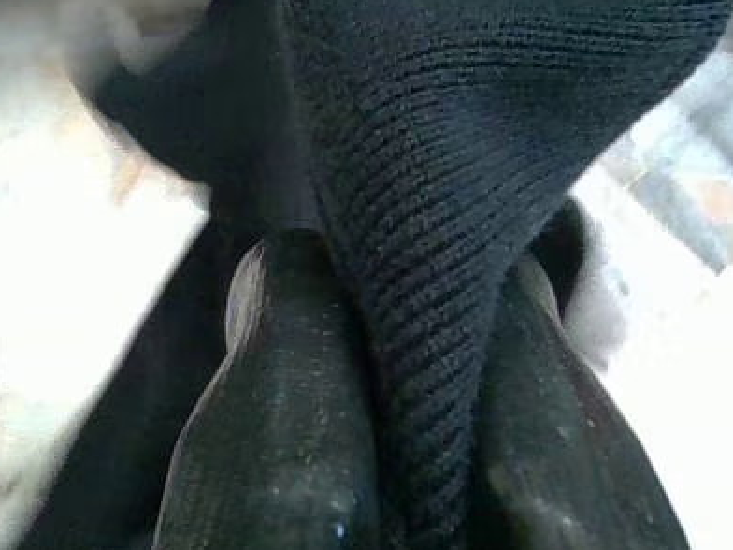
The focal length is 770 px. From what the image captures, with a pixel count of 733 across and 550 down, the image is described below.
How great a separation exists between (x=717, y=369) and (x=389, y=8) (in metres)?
0.999

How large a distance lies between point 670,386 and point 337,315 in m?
0.956

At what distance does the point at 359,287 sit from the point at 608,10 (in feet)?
0.125

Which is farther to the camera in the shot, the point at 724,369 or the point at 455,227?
the point at 724,369

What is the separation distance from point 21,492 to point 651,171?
3.006 ft

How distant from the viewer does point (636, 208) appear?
3.531 ft

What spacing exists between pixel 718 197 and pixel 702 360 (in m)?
0.286

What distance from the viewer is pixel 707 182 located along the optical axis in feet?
3.729

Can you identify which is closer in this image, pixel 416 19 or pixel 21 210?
pixel 416 19

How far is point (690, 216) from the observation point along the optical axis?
1.091 meters

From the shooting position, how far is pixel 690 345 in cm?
97.6

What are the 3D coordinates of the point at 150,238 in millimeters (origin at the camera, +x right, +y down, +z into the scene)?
(-253, -43, 882)

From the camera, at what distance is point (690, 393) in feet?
3.081

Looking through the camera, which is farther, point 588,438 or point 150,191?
point 150,191

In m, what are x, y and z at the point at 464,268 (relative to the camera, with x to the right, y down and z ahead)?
(0.008, -0.001, 0.062)

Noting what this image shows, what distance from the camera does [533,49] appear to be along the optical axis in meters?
0.073

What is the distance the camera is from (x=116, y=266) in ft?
2.804

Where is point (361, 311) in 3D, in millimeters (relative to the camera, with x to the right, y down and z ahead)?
(0, 3, 64)

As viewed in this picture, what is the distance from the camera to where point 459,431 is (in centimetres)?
5.9

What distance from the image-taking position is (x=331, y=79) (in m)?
0.072

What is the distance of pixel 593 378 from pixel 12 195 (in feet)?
3.014
